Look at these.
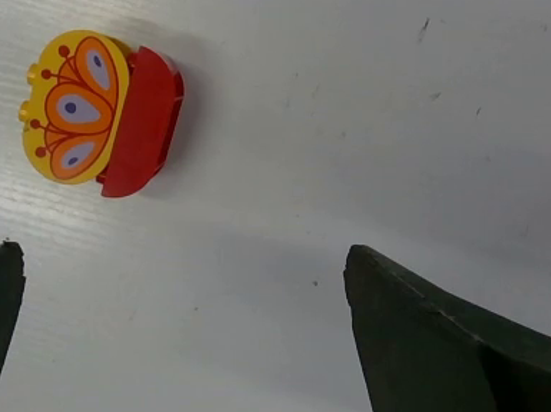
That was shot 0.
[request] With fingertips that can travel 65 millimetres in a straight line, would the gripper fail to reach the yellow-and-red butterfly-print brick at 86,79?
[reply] Yes
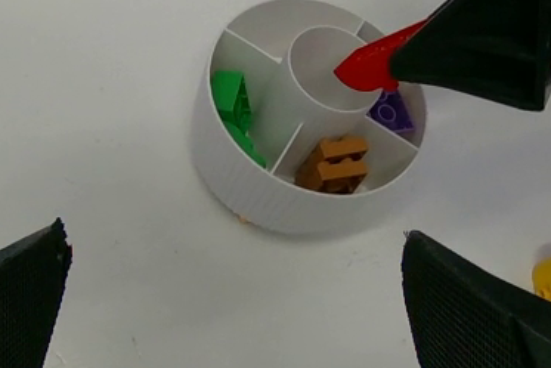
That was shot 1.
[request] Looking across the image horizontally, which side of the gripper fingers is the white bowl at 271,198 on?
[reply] Right
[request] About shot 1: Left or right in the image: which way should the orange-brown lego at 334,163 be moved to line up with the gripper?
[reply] Left
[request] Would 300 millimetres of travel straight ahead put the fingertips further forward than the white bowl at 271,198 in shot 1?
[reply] Yes
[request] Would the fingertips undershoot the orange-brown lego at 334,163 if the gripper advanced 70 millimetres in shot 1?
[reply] Yes
